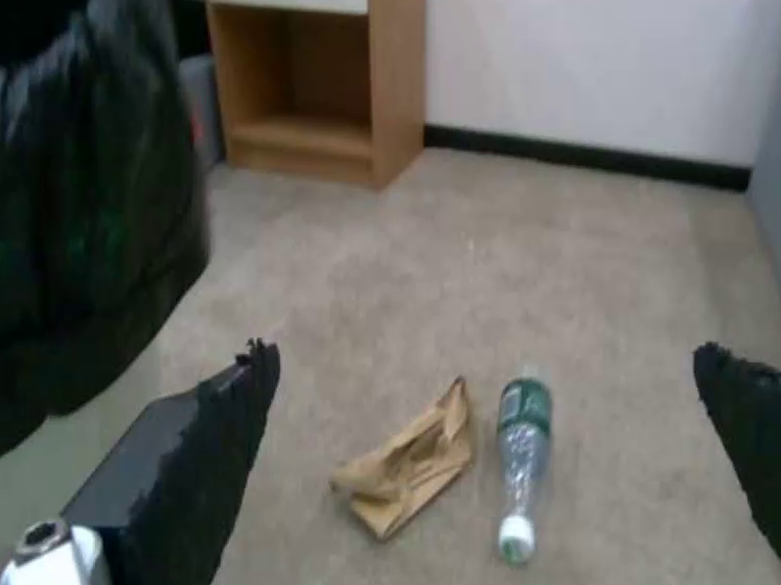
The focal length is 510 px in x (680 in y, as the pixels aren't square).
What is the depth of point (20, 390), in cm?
26.0
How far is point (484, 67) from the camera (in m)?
1.29
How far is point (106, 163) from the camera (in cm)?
25.5
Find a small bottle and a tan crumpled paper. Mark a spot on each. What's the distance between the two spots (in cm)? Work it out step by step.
Small bottle: at (522, 457), depth ≈ 50.4 cm
Tan crumpled paper: at (410, 471), depth ≈ 50.0 cm
Difference in the image plane ≈ 11.1 cm
Depth difference = 50.4 − 50.0 = 0.4 cm
Total distance = √(difference in the image plane² + depth difference²) = √(11.1² + 0.4²) = 11.1 cm
